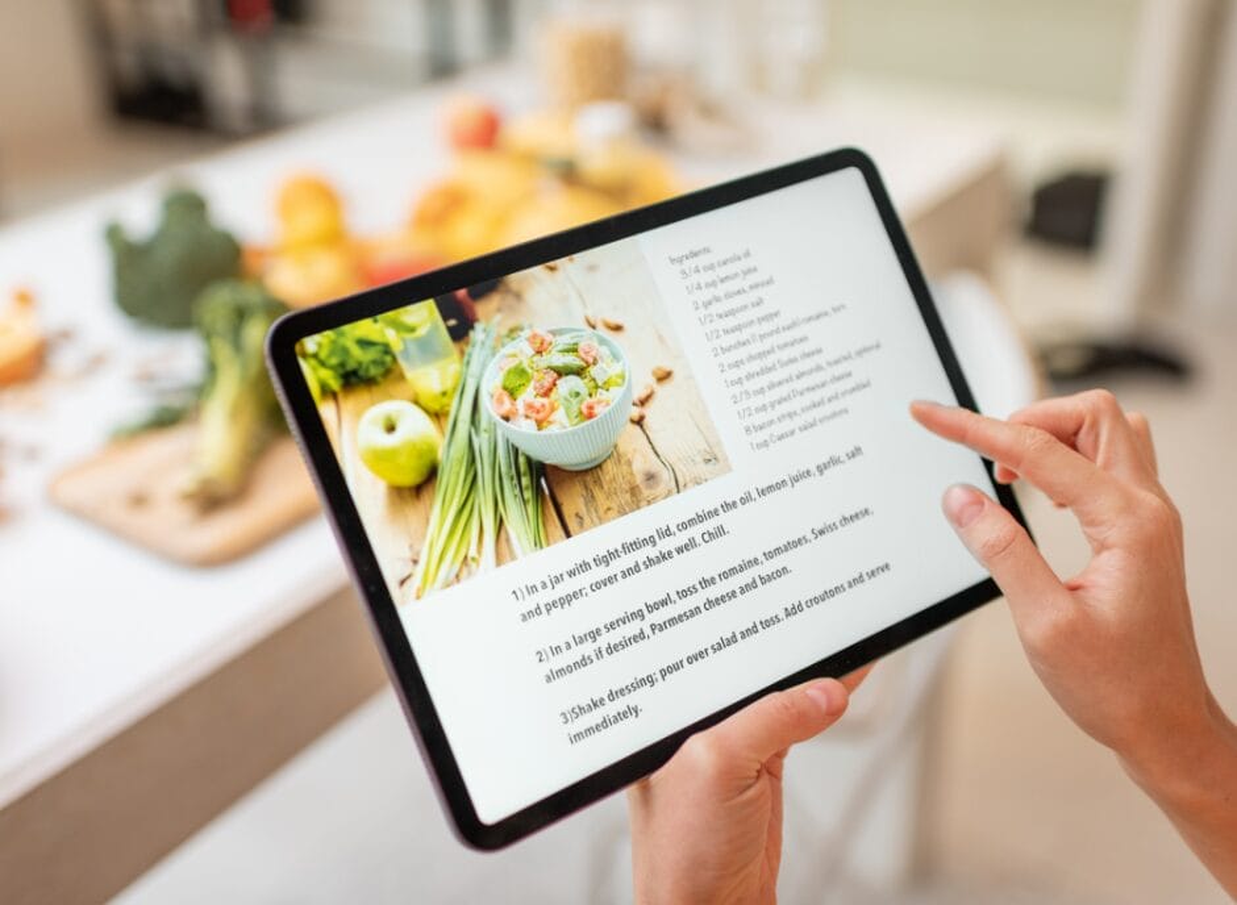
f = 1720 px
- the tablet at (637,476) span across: 24.0cm
